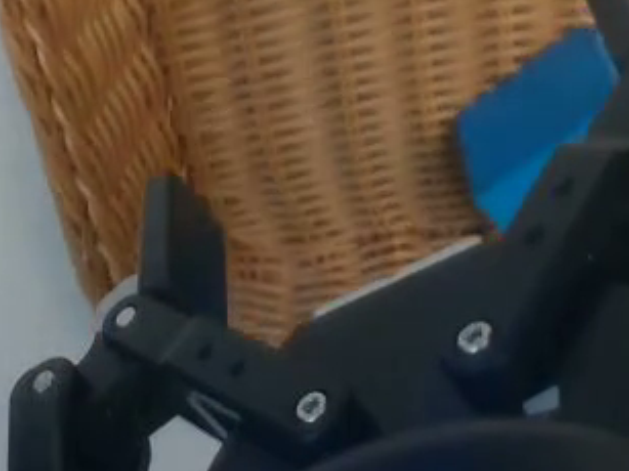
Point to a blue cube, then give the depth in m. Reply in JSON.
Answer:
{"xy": [541, 125], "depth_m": 0.375}

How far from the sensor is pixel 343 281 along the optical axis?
44.3 cm

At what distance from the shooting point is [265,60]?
0.41 m

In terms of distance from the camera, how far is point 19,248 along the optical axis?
0.46m

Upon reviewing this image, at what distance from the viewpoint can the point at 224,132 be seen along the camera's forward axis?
1.371 feet

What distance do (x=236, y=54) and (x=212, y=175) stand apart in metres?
0.04

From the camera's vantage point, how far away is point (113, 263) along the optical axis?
39.0 centimetres

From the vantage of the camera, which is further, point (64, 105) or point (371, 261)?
point (371, 261)

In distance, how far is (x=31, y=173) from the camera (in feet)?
1.46

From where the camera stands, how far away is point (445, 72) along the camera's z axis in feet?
1.33

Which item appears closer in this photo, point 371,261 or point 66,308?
point 371,261

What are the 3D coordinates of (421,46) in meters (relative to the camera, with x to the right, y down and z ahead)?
(0.034, -0.060, 0.402)

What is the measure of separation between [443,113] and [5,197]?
0.529 ft

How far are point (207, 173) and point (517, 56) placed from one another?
10.9cm

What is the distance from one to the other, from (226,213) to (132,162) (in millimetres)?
48

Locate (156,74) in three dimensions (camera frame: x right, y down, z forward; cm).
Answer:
(-5.1, -5.2, 40.3)

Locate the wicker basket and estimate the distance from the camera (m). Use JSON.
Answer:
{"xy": [248, 58], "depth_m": 0.403}

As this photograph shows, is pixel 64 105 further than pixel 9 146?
No

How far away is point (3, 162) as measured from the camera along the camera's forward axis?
44.2 centimetres
